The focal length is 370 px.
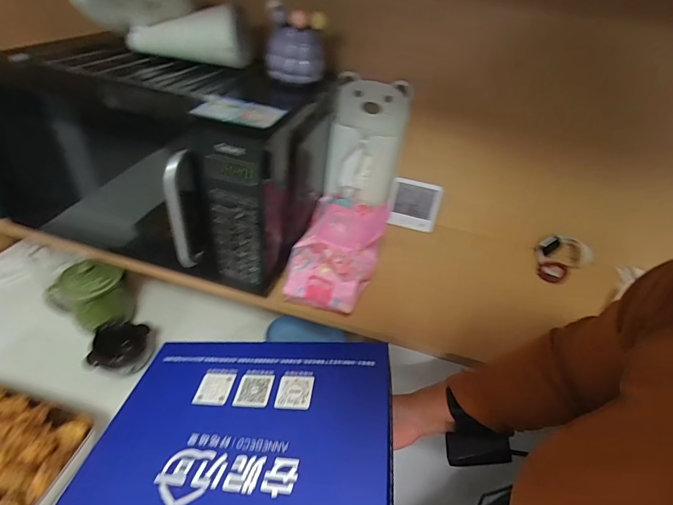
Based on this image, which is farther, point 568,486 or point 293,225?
point 293,225

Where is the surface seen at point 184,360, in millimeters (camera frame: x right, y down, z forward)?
(-167, 119, 408)

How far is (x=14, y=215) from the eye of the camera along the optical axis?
2.211ft

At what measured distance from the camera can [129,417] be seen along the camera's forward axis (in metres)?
0.350

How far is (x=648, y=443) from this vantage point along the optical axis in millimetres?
205

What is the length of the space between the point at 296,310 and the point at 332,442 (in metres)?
0.270

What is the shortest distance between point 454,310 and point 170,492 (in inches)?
27.54

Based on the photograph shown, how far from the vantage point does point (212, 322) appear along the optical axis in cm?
73.9

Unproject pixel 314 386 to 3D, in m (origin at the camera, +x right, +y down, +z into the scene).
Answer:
(-0.021, 0.131, 0.363)

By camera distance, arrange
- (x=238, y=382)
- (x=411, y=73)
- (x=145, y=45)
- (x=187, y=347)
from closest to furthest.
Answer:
(x=238, y=382), (x=187, y=347), (x=145, y=45), (x=411, y=73)

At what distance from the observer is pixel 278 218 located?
1.984 ft

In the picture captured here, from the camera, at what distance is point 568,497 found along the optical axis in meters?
0.239

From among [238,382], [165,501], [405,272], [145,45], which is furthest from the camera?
[405,272]

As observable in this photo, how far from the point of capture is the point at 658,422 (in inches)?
8.04

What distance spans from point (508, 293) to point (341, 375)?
0.592 meters

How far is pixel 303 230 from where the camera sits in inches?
25.71

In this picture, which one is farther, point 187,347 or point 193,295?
point 193,295

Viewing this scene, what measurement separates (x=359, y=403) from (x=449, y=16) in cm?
57.6

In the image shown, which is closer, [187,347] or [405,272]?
[187,347]

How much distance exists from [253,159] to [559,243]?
2.058ft

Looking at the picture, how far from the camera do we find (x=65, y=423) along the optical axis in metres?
0.521

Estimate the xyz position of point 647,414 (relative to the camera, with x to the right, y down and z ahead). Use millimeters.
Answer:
(178, 93, 212)

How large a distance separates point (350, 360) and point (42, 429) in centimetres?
46.4
